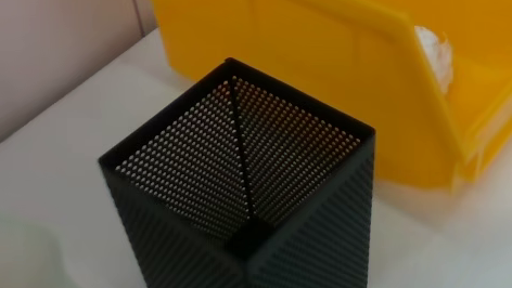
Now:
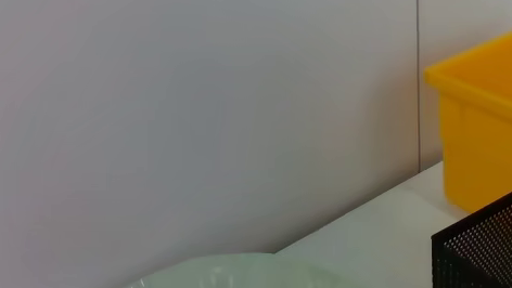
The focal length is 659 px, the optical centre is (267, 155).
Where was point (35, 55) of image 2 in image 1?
out of view
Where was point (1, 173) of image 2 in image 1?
out of view
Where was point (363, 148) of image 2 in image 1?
[53, 18]
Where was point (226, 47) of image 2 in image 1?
out of view
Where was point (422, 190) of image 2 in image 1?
[144, 61]
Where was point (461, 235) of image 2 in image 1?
[147, 146]
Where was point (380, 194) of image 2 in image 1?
[94, 73]
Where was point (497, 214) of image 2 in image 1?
[196, 107]
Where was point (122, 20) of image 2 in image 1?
out of view
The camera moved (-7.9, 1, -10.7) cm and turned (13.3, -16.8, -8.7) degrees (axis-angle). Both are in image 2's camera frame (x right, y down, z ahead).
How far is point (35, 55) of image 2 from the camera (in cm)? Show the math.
Same point in image 1: out of view, so can't triangulate
Depth by eye ≈ 35.9 cm
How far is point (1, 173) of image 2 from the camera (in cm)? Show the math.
Same point in image 1: out of view, so can't triangulate
Depth by eye ≈ 37.4 cm
